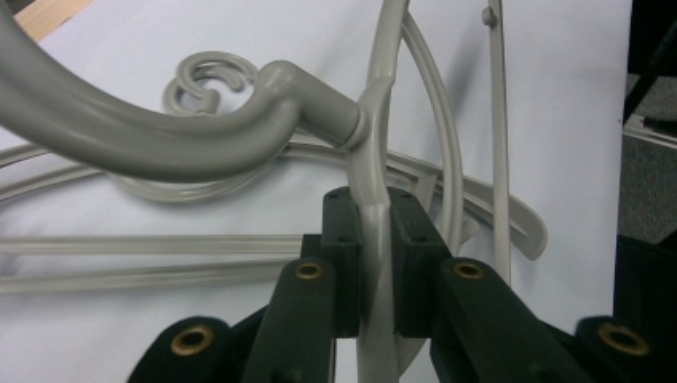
Q1. What's the depth to point (423, 122), in cm? No need to be exact.
A1. Approx. 27 cm

Q2. How far back from the lens is point (514, 173), in cm? No need to be exact.
A2. Approx. 24 cm

Q3. Give the 3D distance separating point (526, 187) and point (297, 39). In cm, please. No need to be exact.
A3. Approx. 23 cm

Q4. Give me the depth of point (644, 190). In cm, please. No need to be exact.
A4. Approx. 107 cm

Q5. For this image, is point (269, 259) less than 30 cm away from the camera? (Y/N)
A5. Y

Q6. From the camera's point of view, is point (297, 39) more than 20 cm away? (Y/N)
A6. Y

